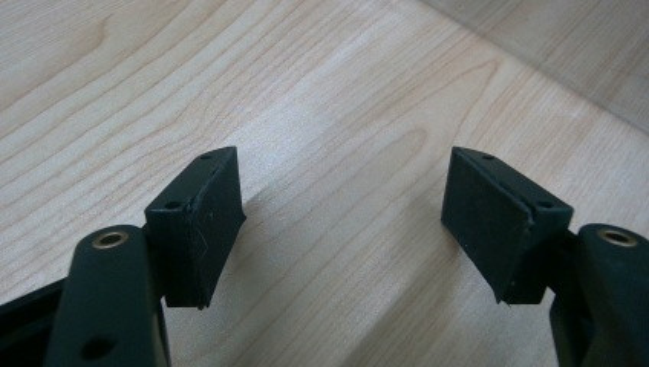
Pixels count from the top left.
Relative to the camera, the point at (39, 23) sits at a depth of 13.9 centimetres.
Relative to the camera, the point at (493, 159) sits at a depth of 7.9 centimetres.
Relative to the camera, the point at (185, 225) sits at a depth of 6.0 centimetres.
Relative to the camera, the point at (395, 227) sits at a depth of 10.4 centimetres.
Relative to the camera, the point at (224, 234) sits at a depth of 7.9 centimetres.
Relative to the camera, the point at (193, 146) sits at a depth of 11.5 centimetres.
